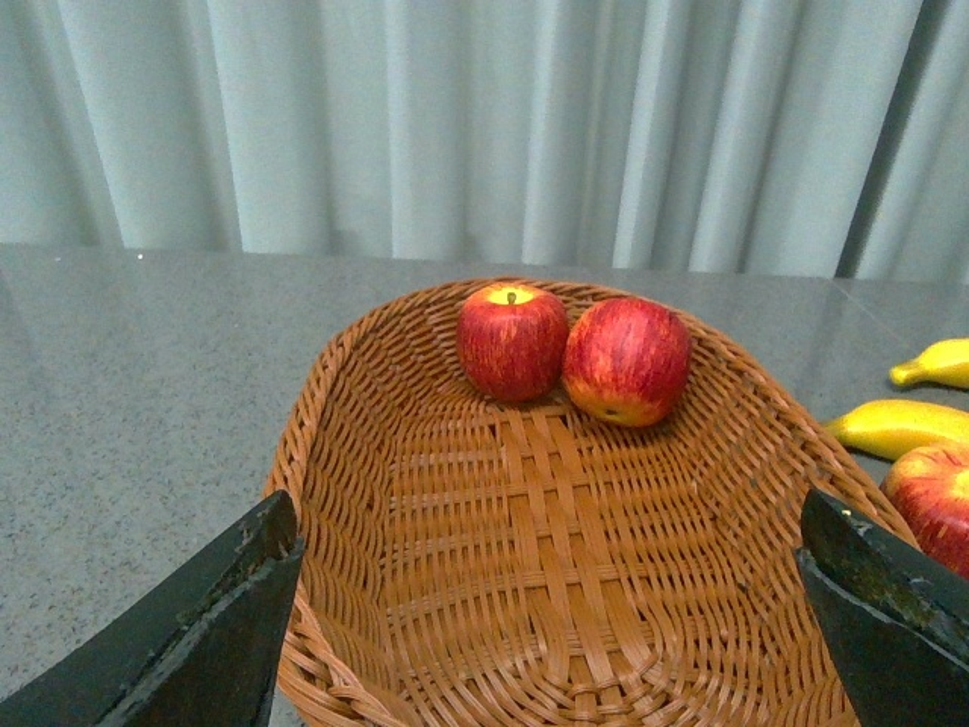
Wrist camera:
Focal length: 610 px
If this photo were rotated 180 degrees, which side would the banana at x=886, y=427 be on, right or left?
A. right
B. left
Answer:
B
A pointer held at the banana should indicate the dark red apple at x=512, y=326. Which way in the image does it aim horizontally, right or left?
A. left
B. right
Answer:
A
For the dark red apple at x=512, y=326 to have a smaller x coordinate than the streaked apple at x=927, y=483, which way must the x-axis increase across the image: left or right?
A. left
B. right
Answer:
B
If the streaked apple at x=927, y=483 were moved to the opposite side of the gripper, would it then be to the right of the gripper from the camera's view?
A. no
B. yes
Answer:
A
